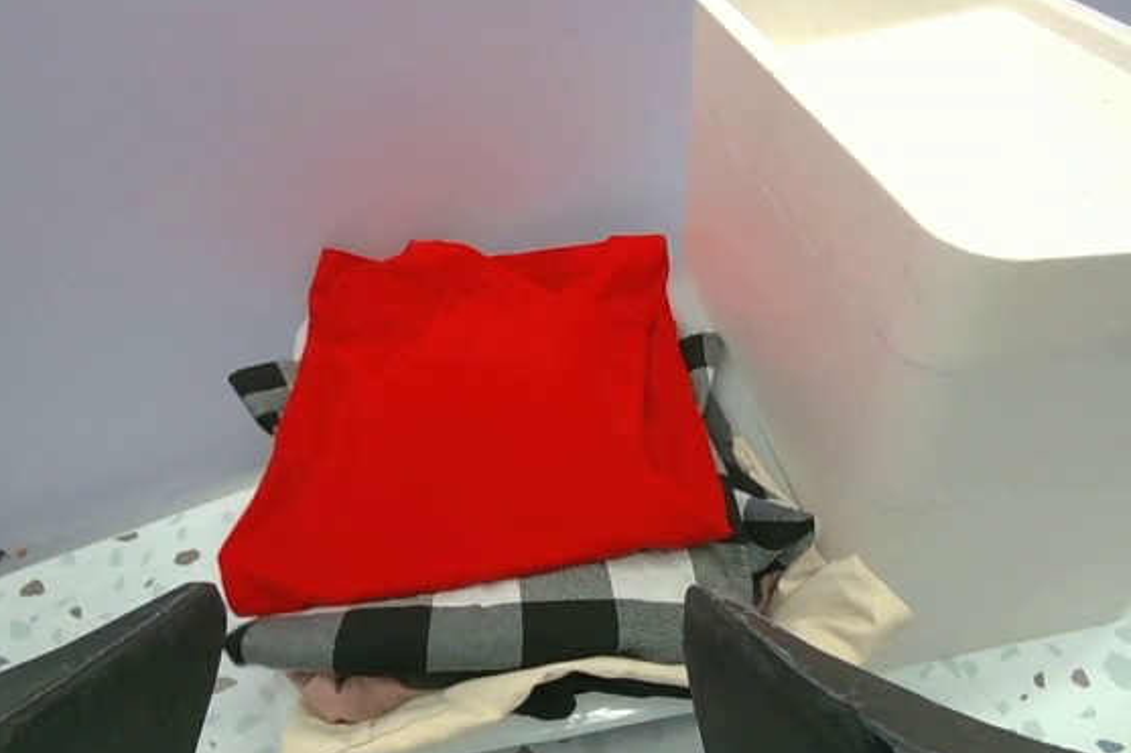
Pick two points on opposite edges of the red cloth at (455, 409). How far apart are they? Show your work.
True span ≈ 23.7 cm
Edge pixels: (276, 437), (684, 374)
Apparent span = √((684 - 276)² + (437 - 374)²) = 413 px
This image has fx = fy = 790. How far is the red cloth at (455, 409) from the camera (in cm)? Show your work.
Distance = focal length · true span / apparent span = 790 · 23.7 / 413 = 45.3 cm
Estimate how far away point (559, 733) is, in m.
0.340
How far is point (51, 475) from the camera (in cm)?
59.2
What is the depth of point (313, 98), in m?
0.475
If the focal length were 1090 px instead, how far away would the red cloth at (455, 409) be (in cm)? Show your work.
Distance = focal length · true span / apparent span = 1090 · 23.7 / 413 = 62.5 cm
